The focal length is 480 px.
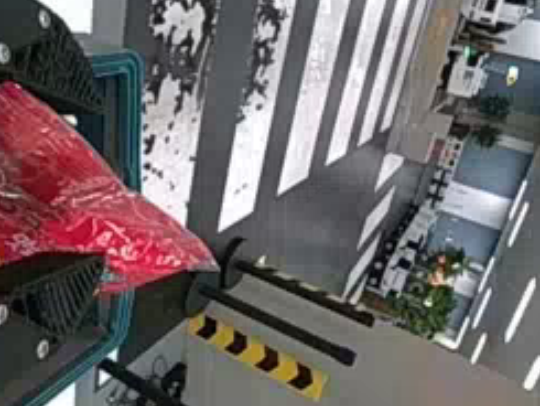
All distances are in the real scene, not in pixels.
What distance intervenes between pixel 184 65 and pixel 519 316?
8.059 meters

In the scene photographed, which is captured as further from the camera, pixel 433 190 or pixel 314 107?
pixel 433 190

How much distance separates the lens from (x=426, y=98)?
698.0 centimetres

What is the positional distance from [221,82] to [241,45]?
203 mm

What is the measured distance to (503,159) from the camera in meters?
13.226

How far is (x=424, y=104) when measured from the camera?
22.764 feet

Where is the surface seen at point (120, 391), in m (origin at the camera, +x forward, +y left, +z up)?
(2.235, 0.697, -0.876)

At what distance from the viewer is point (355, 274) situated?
780.6 cm

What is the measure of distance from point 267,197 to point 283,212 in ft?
1.374

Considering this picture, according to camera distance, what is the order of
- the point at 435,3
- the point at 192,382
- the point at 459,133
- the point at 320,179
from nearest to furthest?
the point at 192,382 → the point at 320,179 → the point at 435,3 → the point at 459,133

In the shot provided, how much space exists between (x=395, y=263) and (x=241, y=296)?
6996mm

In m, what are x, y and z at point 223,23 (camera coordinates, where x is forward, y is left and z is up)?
(1.938, 0.191, 0.743)

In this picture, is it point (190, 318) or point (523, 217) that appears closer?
point (190, 318)

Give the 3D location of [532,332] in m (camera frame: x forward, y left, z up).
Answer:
(6.966, -3.757, -1.848)

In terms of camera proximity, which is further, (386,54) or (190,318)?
(386,54)

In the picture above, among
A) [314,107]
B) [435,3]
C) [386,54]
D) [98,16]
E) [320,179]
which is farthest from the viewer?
[435,3]

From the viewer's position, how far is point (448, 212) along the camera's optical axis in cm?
1428.0

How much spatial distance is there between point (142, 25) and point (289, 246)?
8.675ft

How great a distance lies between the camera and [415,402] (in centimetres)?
242.2

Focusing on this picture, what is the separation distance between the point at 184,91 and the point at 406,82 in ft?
15.887

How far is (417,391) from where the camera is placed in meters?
2.503

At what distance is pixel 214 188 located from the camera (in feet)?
7.856

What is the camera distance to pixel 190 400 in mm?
2786
